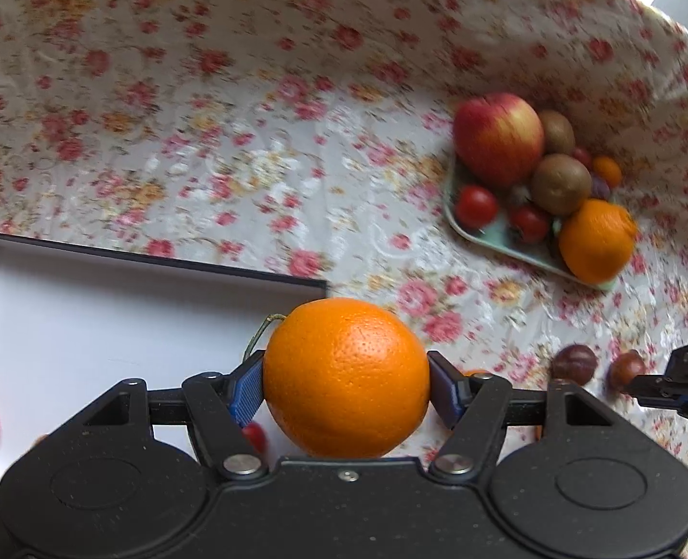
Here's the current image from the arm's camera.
pixel of the big orange: (346, 376)
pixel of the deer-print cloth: can't see any deer-print cloth
